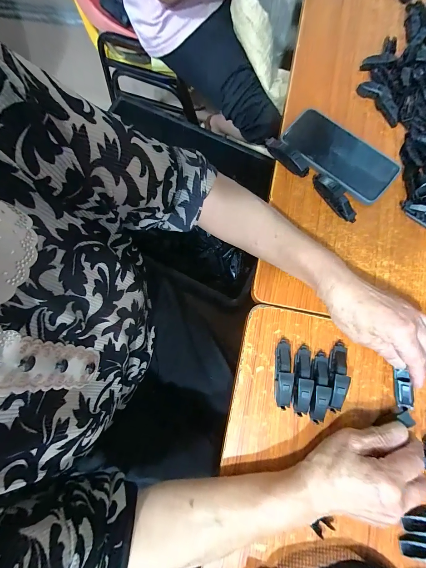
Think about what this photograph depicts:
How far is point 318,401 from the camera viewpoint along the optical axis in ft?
0.983

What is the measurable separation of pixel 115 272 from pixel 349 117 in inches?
17.52

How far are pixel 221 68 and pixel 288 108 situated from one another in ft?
0.662

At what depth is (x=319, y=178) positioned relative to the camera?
0.364m

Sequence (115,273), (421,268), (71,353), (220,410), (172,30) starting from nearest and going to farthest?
(71,353)
(115,273)
(421,268)
(220,410)
(172,30)

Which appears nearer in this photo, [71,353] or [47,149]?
[47,149]

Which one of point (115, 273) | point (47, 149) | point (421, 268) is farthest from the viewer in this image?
point (421, 268)

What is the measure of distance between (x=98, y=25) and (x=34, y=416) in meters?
0.921

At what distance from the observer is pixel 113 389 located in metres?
0.299

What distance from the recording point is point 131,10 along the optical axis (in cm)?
57.7

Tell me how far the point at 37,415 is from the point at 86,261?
133 mm

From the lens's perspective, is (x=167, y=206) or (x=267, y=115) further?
(x=267, y=115)

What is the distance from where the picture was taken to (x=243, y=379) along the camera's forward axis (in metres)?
0.324

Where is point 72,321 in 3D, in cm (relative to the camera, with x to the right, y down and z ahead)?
(-12.8, 3.4, 23.2)

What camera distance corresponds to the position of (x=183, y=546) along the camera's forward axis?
0.260m

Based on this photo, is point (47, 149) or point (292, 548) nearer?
point (47, 149)

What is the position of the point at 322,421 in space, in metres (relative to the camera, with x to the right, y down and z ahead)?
(0.132, 0.166, 0.308)

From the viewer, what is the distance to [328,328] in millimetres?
332

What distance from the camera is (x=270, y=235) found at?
309 millimetres

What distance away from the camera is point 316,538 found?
294 millimetres

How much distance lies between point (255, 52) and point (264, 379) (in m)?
0.659

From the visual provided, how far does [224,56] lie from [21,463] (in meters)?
0.831

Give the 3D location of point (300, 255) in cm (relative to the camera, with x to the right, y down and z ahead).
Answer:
(10.3, -3.4, 30.0)
